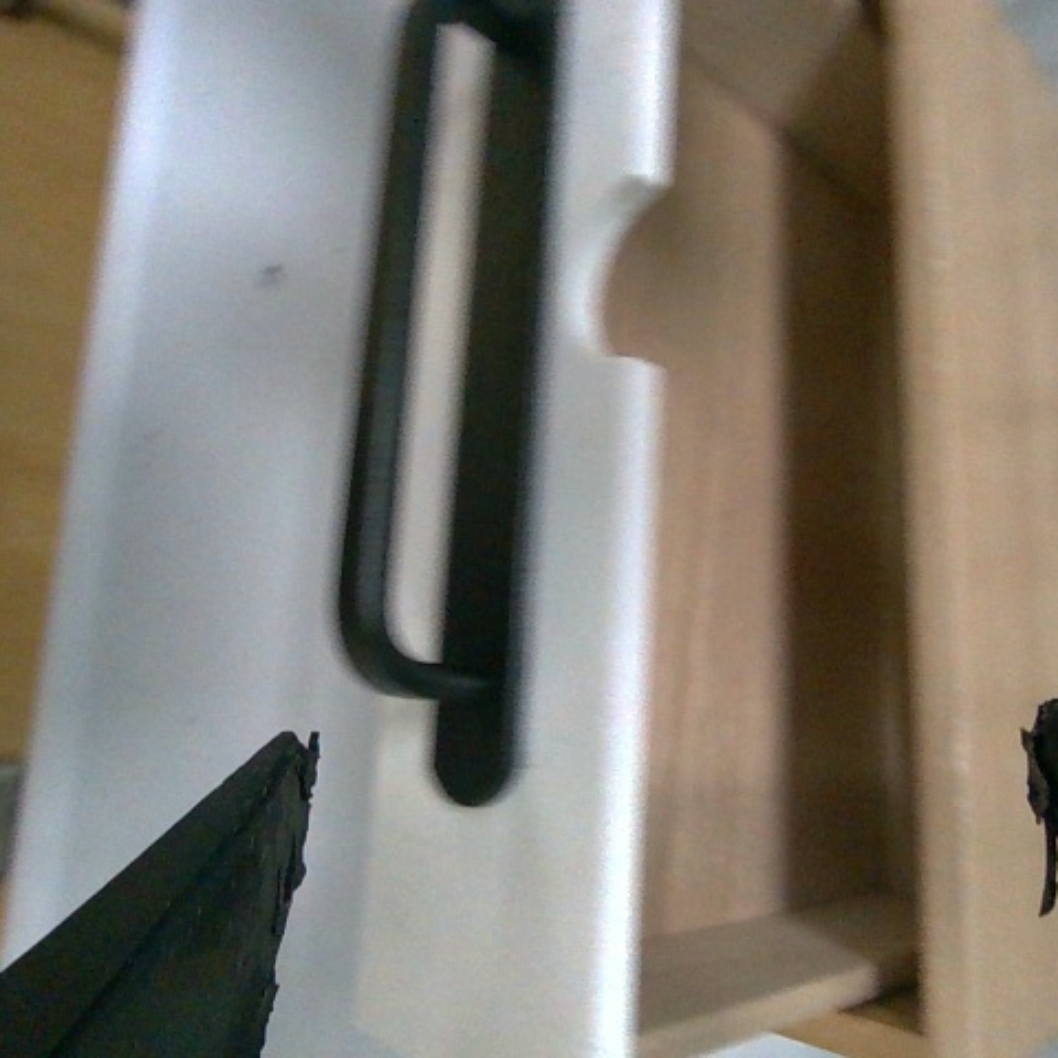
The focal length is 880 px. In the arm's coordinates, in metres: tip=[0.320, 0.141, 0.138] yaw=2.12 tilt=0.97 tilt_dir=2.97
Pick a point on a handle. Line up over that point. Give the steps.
Handle: pixel (470, 682)
Where the gripper would land: (38, 681)
Error right in the picture ≈ 0.030 m
Error up in the picture ≈ 0.005 m
Picture right, in the arm's axes = (cos(yaw), sin(yaw)) = (cos(2.12), sin(2.12)) = (-0.522, 0.853)
Picture up, in the arm's axes = (-sin(yaw), cos(yaw)) = (-0.853, -0.522)
Move = error right · picture right + error up · picture up = 0.030 · (-0.522, 0.853) + 0.005 · (-0.853, -0.522) = (-0.020, 0.023) m
Target = tip + move = (0.320, 0.141) + (-0.020, 0.023) = (0.300, 0.164) m
Length of the move = √((-0.020)² + 0.023²) = 0.030 m
Already lined up (within 0.02 m)? 0.030 ≥ 0.02, so no
